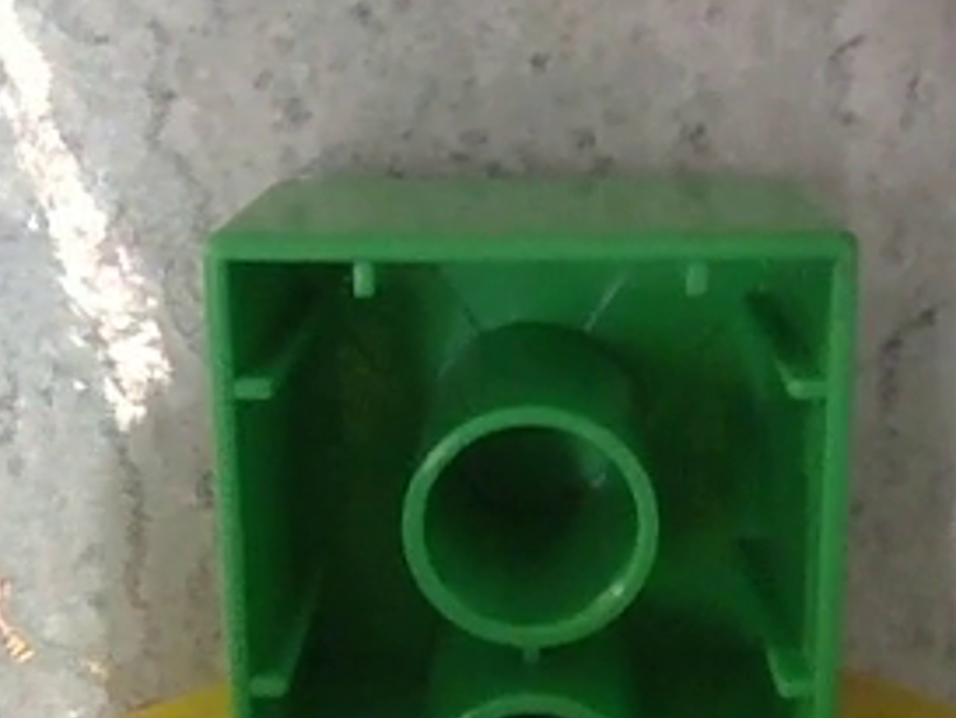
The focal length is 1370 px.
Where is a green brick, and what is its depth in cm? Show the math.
Position in the image: (530, 418)
Endpoints: (229, 623), (838, 623)
Span in pixels = 838 - 229 = 609 px
True span ≈ 3.1 cm
Depth = focal length * true span / span in pixels = 1370 * 3.1 / 609 = 7.0 cm
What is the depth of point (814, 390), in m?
0.069
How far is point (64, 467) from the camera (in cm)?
9.3
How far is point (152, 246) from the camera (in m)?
0.090
